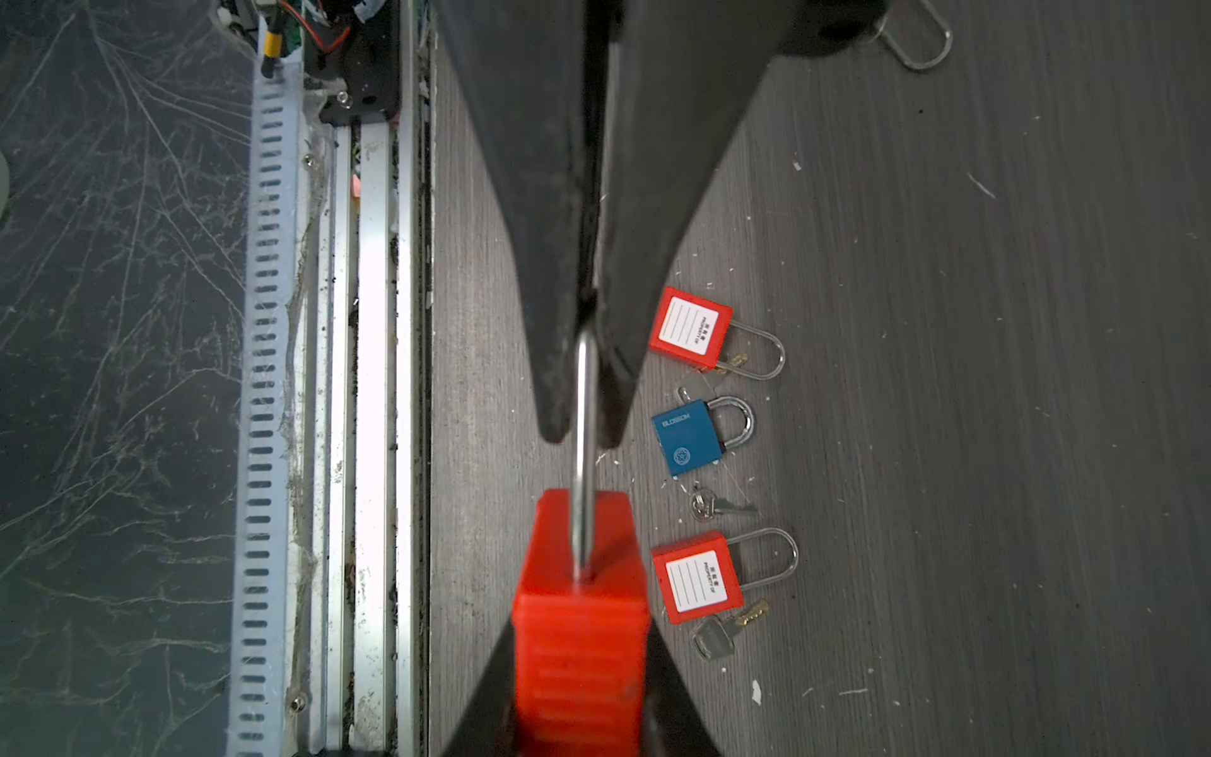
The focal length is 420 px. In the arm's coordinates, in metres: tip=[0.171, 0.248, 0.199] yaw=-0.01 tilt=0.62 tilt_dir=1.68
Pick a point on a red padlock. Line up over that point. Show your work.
Red padlock: at (581, 629)
Spot straight below the gripper: (573, 624)
Error right in the picture ≈ 0.004 m
Error up in the picture ≈ 0.011 m
Picture right, in the arm's axes = (cos(yaw), sin(yaw)) = (cos(-0.01), sin(-0.01)) = (1.000, -0.010)
Picture up, in the arm's axes = (-sin(yaw), cos(yaw)) = (0.010, 1.000)
Move = error right × picture right + error up × picture up = 0.004 × (1.000, -0.010) + 0.011 × (0.010, 1.000) = (0.004, 0.011) m
New position = tip + move = (0.171, 0.248) + (0.004, 0.011) = (0.175, 0.259) m
Length of the move = √(0.004² + 0.011²) = 0.012 m
Already lined up (within 0.02 m)? 0.012 < 0.02, so yes
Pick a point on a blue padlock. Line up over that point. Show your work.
Blue padlock: at (688, 442)
Spot straight below the gripper: (573, 624)
Error right in the picture ≈ 0.058 m
Error up in the picture ≈ 0.041 m
Picture right, in the arm's axes = (cos(yaw), sin(yaw)) = (cos(-0.01), sin(-0.01)) = (1.000, -0.010)
Picture up, in the arm's axes = (-sin(yaw), cos(yaw)) = (0.010, 1.000)
Move = error right × picture right + error up × picture up = 0.058 × (1.000, -0.010) + 0.041 × (0.010, 1.000) = (0.058, 0.040) m
New position = tip + move = (0.171, 0.248) + (0.058, 0.040) = (0.229, 0.288) m
Length of the move = √(0.058² + 0.040²) = 0.070 m
Already lined up (within 0.02 m)? 0.070 ≥ 0.02, so no
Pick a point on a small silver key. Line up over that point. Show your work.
Small silver key: at (718, 506)
Spot straight below the gripper: (573, 624)
Error right in the picture ≈ 0.077 m
Error up in the picture ≈ 0.002 m
Picture right, in the arm's axes = (cos(yaw), sin(yaw)) = (cos(-0.01), sin(-0.01)) = (1.000, -0.010)
Picture up, in the arm's axes = (-sin(yaw), cos(yaw)) = (0.010, 1.000)
Move = error right × picture right + error up × picture up = 0.077 × (1.000, -0.010) + 0.002 × (0.010, 1.000) = (0.077, 0.001) m
New position = tip + move = (0.171, 0.248) + (0.077, 0.001) = (0.248, 0.249) m
Length of the move = √(0.077² + 0.001²) = 0.077 m
Already lined up (within 0.02 m)? 0.077 ≥ 0.02, so no
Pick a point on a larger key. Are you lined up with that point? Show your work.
Larger key: at (711, 639)
Spot straight below the gripper: (573, 624)
Error right in the picture ≈ 0.070 m
Error up in the picture ≈ -0.073 m
Picture right, in the arm's axes = (cos(yaw), sin(yaw)) = (cos(-0.01), sin(-0.01)) = (1.000, -0.010)
Picture up, in the arm's axes = (-sin(yaw), cos(yaw)) = (0.010, 1.000)
Move = error right × picture right + error up × picture up = 0.070 × (1.000, -0.010) + (-0.073) × (0.010, 1.000) = (0.069, -0.074) m
New position = tip + move = (0.171, 0.248) + (0.069, -0.074) = (0.240, 0.174) m
Length of the move = √(0.069² + (-0.074)²) = 0.101 m
Lined up (within 0.02 m)? 0.101 ≥ 0.02, so no
